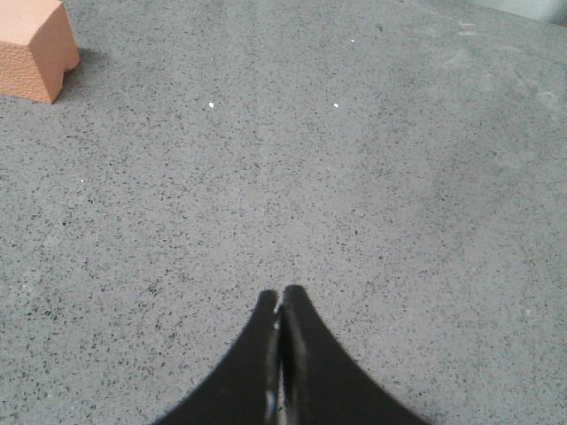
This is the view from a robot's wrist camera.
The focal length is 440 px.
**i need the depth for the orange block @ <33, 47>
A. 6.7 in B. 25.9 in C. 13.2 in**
C

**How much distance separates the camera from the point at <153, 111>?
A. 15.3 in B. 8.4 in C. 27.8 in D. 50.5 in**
A

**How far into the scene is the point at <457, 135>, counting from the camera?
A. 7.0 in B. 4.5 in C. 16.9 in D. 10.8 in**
C

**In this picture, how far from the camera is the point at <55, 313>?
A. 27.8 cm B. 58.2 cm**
A

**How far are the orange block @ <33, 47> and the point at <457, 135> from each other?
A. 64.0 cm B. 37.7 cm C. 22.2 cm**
B

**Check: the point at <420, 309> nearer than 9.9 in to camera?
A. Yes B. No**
B

